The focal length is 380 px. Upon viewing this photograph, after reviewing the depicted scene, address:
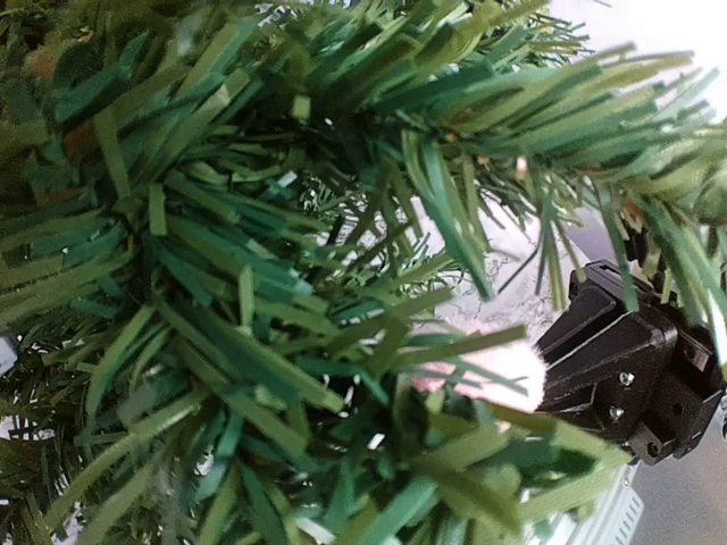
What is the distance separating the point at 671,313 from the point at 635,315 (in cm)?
2.3

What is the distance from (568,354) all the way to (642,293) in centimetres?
5.2

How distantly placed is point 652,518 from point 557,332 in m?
0.39

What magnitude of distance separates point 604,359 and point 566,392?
22mm

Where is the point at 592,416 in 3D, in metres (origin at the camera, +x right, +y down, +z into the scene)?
(0.106, 0.065, 0.155)

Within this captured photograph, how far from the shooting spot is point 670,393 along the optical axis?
134mm

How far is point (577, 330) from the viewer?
0.500 ft

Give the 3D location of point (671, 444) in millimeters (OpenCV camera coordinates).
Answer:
(140, 76, 128)

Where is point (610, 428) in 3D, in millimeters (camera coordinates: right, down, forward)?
(114, 71, 148)

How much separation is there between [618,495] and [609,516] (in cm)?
2.9

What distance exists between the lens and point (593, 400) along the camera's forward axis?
0.511 ft

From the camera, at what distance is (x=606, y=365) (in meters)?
0.14

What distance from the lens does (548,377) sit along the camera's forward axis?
0.15 m

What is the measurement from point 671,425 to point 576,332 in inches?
2.74

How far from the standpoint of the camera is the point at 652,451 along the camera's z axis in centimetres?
13.3

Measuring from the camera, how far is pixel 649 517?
0.31 metres

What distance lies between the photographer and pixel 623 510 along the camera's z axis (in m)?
0.30

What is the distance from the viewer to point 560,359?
0.15 metres
